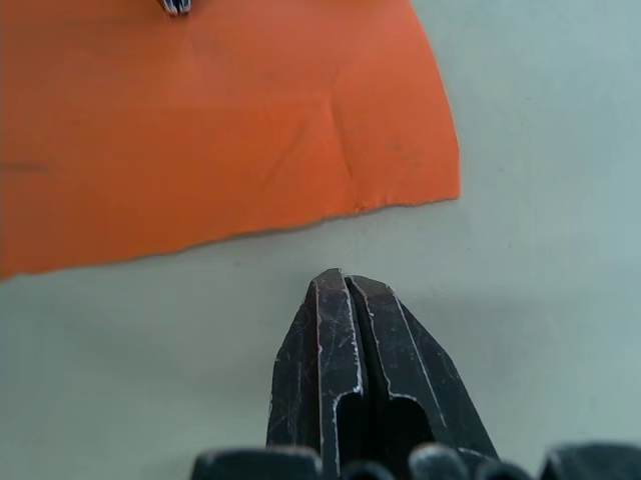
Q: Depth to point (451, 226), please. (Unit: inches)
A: About 4.8 in from the camera.
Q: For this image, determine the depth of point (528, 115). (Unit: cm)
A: Around 13.7 cm.
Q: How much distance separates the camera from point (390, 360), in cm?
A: It's roughly 6.2 cm from the lens.
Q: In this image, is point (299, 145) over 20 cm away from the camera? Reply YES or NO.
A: NO
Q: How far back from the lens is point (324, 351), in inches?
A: Maybe 2.5 in.
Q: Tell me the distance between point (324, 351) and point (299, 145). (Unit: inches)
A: They're about 2.9 in apart.
